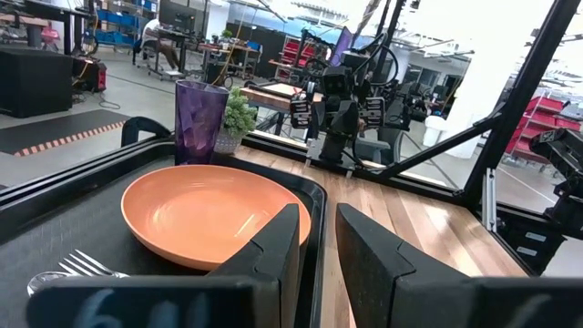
Distance from camera: which is greater, pixel (153, 43) or pixel (74, 148)?
A. pixel (74, 148)
B. pixel (153, 43)
B
Distance from camera: which is greater, pixel (155, 137) or pixel (528, 197)?
A. pixel (155, 137)
B. pixel (528, 197)
B
Distance from camera: which is greater, pixel (269, 39) or pixel (84, 116)?
A. pixel (84, 116)
B. pixel (269, 39)
B
What is the Euclidean distance between pixel (153, 43) and pixel (528, 197)?
A. 1.69 m
B. 12.04 m
C. 6.26 m
D. 3.26 m
C
Distance, pixel (155, 137) to pixel (74, 148)?
A. 4.16 m
B. 7.39 m
C. 1.32 m
D. 2.34 m
D
What's the spatial distance between pixel (320, 169) and pixel (84, 116)?
A. 4.97 m
B. 3.41 m
B
depth of pixel (320, 169)
A. 3.17 m
B. 0.37 m
C. 0.75 m
D. 1.55 m
C
